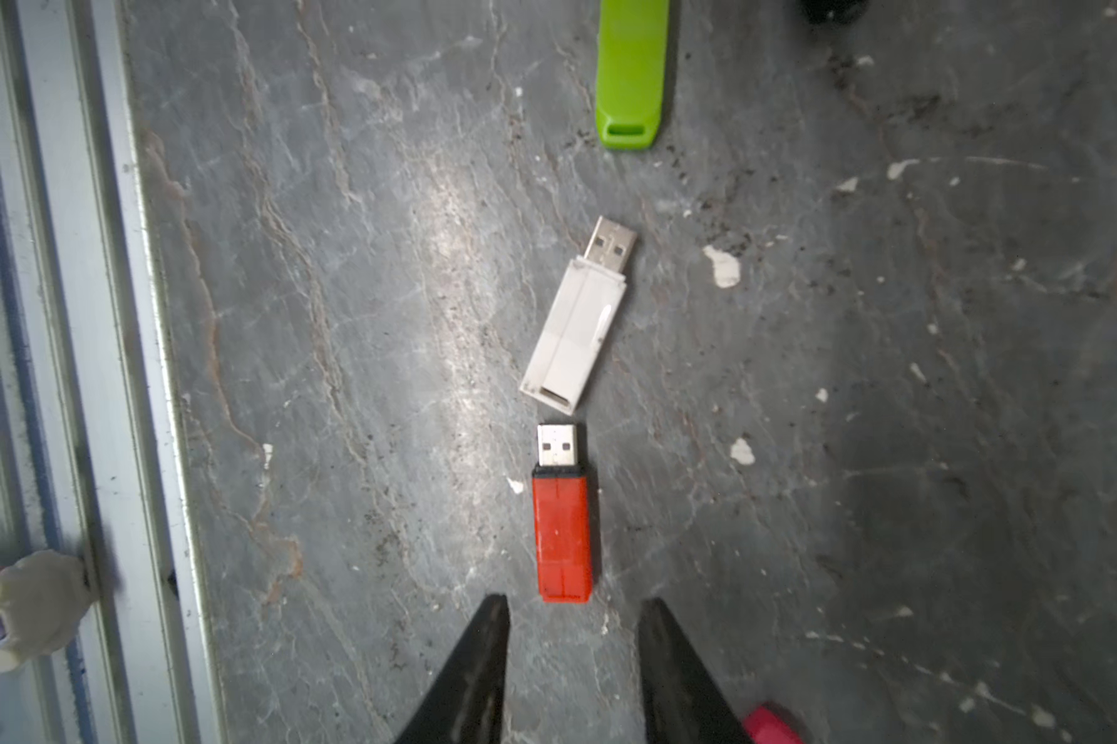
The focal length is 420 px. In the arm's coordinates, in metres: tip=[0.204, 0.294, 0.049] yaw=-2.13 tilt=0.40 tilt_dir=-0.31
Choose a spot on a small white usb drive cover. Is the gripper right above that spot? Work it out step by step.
Small white usb drive cover: pixel (590, 293)
Where the gripper would land: (593, 543)
Gap right in the image ≈ -0.002 m
Gap up in the image ≈ 0.071 m
Image right, in the arm's axes = (cos(yaw), sin(yaw)) = (cos(-2.13), sin(-2.13)) = (-0.531, -0.848)
Image up, in the arm's axes = (-sin(yaw), cos(yaw)) = (0.848, -0.531)
Move = gap right · image right + gap up · image up = -0.002 · (-0.531, -0.848) + 0.071 · (0.848, -0.531) = (0.061, -0.036) m
Goal = tip + move = (0.204, 0.294) + (0.061, -0.036) = (0.265, 0.258) m
Length of the move = √(0.061² + (-0.036)²) = 0.071 m
Lined up (within 0.02 m)? 0.071 ≥ 0.02, so no
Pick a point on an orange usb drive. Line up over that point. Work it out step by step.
Orange usb drive: pixel (561, 486)
Where the gripper would land: (593, 543)
Gap right in the image ≈ -0.010 m
Gap up in the image ≈ 0.017 m
Image right, in the arm's axes = (cos(yaw), sin(yaw)) = (cos(-2.13), sin(-2.13)) = (-0.531, -0.848)
Image up, in the arm's axes = (-sin(yaw), cos(yaw)) = (0.848, -0.531)
Move = gap right · image right + gap up · image up = -0.010 · (-0.531, -0.848) + 0.017 · (0.848, -0.531) = (0.020, -0.001) m
Goal = tip + move = (0.204, 0.294) + (0.020, -0.001) = (0.224, 0.293) m
Length of the move = √(0.020² + (-0.001)²) = 0.02002 m
Lined up already (within 0.02 m)? 0.02002 ≥ 0.02, so no
